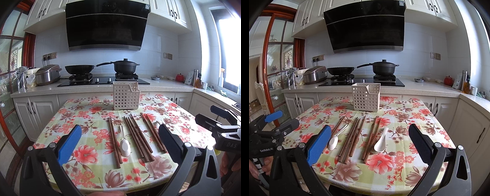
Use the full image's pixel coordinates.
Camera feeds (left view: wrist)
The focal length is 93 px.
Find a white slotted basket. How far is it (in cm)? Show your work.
Pixel: (125, 97)
Edge pixels: (113, 95), (139, 95)
Span in the image = 139 - 113 = 26 px
Real span ≈ 14.5 cm
Depth = focal length * real span / span in the image = 93 * 14.5 / 26 = 51.9 cm
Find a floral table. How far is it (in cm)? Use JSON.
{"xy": [78, 114], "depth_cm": 45.7}
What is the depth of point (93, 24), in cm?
73.4
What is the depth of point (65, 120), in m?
0.396
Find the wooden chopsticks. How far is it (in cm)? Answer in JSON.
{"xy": [137, 139], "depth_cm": 30.2}
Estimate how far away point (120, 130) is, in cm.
35.5
